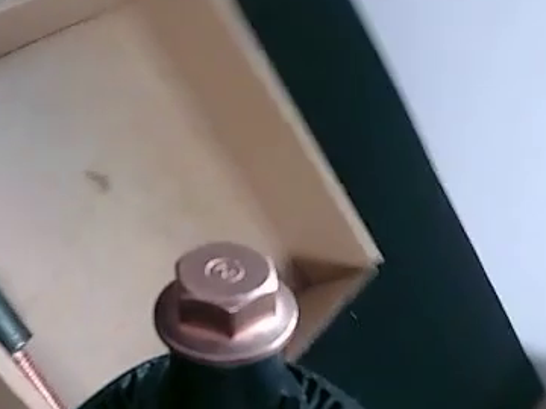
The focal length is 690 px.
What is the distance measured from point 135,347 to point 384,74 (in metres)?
0.291

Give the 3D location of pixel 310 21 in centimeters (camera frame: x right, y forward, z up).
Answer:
(2.3, 45.1, 11.6)

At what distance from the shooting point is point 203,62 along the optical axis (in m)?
0.341

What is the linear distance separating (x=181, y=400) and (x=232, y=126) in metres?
0.246

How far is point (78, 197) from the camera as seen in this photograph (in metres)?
0.291

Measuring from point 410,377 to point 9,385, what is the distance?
25.6 cm

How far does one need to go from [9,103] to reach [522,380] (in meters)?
0.397

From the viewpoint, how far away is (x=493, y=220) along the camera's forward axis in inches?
20.39

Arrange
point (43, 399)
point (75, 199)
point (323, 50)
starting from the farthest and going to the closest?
point (323, 50)
point (75, 199)
point (43, 399)

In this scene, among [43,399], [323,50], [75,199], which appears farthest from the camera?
[323,50]

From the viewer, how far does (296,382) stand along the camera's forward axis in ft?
0.390

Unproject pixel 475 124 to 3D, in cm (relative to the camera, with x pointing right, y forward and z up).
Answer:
(14.1, 49.5, 5.5)

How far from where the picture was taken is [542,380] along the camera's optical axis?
557 mm

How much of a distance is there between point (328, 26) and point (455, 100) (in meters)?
0.106

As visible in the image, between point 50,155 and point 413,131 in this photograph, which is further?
point 413,131

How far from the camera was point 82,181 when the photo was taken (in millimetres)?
295

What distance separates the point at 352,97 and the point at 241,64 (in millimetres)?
141

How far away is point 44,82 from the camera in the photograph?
0.296 metres

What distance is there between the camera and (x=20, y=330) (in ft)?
0.830

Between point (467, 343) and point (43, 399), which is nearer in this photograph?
point (43, 399)

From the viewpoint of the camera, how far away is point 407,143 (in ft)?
1.606

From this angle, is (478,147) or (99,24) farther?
(478,147)

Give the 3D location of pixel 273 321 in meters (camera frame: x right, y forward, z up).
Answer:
(0.000, 0.111, -0.019)
